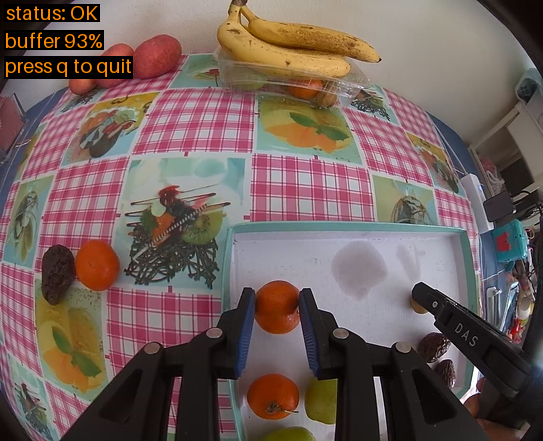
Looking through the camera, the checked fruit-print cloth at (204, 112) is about 0.187 m away.
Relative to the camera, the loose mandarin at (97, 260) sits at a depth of 0.107 m.
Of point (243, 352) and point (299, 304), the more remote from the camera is point (299, 304).
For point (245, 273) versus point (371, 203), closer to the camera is point (245, 273).
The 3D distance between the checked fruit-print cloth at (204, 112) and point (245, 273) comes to 0.176 m.
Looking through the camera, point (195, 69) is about 0.219 m away.
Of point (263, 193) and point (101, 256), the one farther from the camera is point (263, 193).
